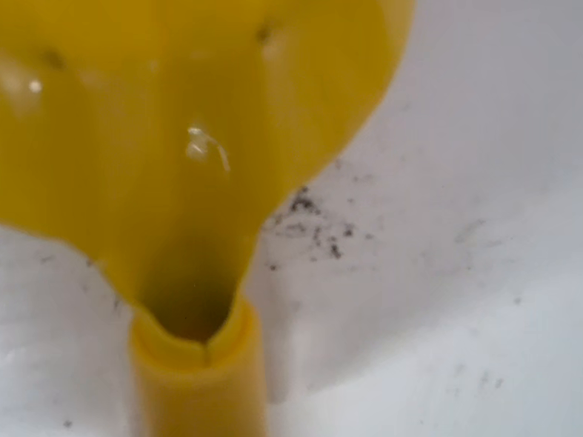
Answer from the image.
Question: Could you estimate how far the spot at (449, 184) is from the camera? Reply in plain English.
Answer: The camera is separated from the spot at (449, 184) by 10.2 cm.

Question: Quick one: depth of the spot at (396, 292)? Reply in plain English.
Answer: In camera coordinates, the spot at (396, 292) has a depth of 10.9 cm.

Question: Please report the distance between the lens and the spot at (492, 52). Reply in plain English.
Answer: From the viewpoint of this photo, the spot at (492, 52) is 9.3 cm away.

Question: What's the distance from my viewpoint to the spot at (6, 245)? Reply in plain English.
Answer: The spot at (6, 245) lies at roughly 7.4 cm from the camera.

